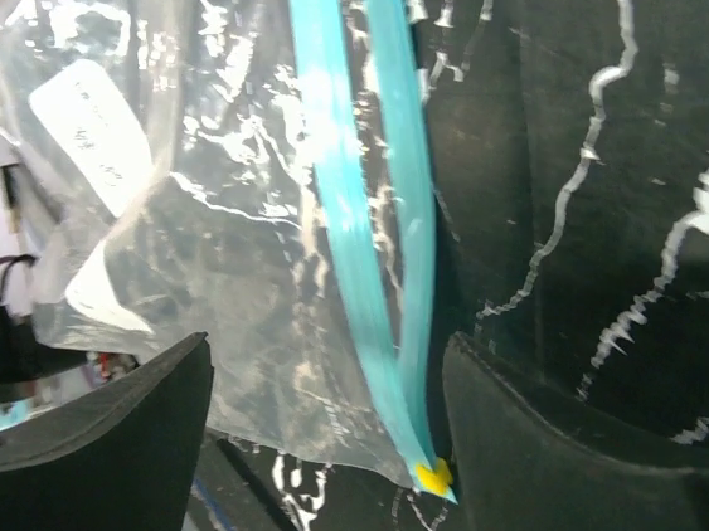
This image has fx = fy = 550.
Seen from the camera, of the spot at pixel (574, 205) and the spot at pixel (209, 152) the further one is the spot at pixel (209, 152).
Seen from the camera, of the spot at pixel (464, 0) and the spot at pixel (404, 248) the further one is the spot at pixel (404, 248).
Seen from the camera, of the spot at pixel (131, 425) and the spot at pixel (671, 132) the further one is the spot at pixel (671, 132).
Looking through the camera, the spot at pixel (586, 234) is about 0.135 m away.
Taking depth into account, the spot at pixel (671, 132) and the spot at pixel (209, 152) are 0.190 m apart.
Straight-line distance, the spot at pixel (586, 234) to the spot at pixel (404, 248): 0.060 m.
